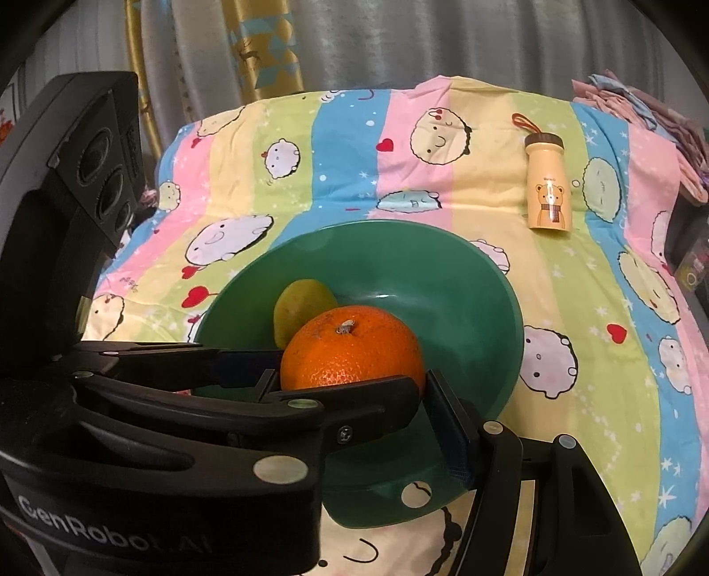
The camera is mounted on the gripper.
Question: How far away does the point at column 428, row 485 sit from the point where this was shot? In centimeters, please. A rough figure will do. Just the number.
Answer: 8

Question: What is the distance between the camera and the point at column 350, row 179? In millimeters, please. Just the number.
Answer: 424

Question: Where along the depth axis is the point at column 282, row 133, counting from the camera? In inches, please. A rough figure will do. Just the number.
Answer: 16

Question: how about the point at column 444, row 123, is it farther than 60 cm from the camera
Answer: No.

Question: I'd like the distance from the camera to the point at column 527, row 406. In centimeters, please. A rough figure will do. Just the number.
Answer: 16

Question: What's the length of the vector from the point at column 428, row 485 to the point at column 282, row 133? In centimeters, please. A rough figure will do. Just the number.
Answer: 52

